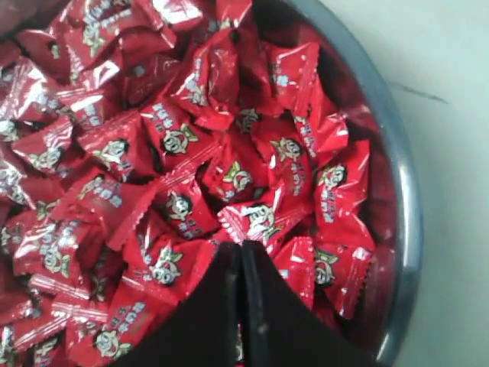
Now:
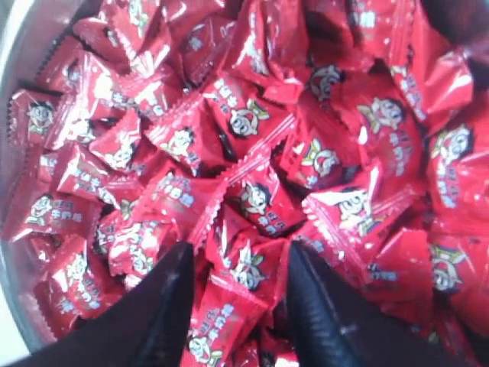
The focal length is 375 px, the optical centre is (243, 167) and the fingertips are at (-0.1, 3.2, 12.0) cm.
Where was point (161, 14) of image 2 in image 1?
[117, 42]
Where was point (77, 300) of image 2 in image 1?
out of view
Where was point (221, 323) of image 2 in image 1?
[132, 318]
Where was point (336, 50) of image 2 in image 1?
[258, 98]
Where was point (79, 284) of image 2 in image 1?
out of view
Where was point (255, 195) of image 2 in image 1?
[178, 204]
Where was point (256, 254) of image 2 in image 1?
[176, 252]
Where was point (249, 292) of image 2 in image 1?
[162, 289]
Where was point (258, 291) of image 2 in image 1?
[173, 286]
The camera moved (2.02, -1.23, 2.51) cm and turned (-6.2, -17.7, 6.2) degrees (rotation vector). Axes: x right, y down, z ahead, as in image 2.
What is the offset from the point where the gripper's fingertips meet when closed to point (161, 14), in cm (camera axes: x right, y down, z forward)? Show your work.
Same point in image 1: (117, 42)
Lens distortion: small
Corrected for the turn = (117, 42) rotated by (6.2, 17.7, -6.2) degrees = (220, 12)
Disparity in x = 220 - 161 = 59 px
Pixels from centre = 220 - 243 = -23 px
Depth = (focal length * move right - pixels from centre * move ahead) / disparity = (375 * 2.02 - (-23) * 2.51) / 59 = (757.5 - (-57.73)) / 59 = 815.23 / 59 = 13.8 cm
Right of the camera = (x - centre x) * depth / focal length = (161 - 243) * 13.8 / 375 = -3.0 cm
Down from the camera = (y - centre y) * depth / focal length = (14 - 167) * 13.8 / 375 = -5.6 cm
From the fingertips = (right, down, depth) - fingertips = (-3.0, -5.6, 13.8) - (-0.1, 3.2, 12.0) = (-2.9, -8.8, 1.8) cm
Between the fingers? no
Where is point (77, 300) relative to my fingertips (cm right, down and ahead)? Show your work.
Same point in image 1: out of view, so can't triangulate
Depth by eye ≈ 17.5 cm
Right of the camera ≈ -7.6 cm
Down from the camera ≈ 6.1 cm
From the fingertips = (right, down, depth) - fingertips = (-7.6, 6.1, 17.5) - (-0.1, 3.2, 12.0) = (-7.5, 2.9, 5.5) cm
Between the fingers? no
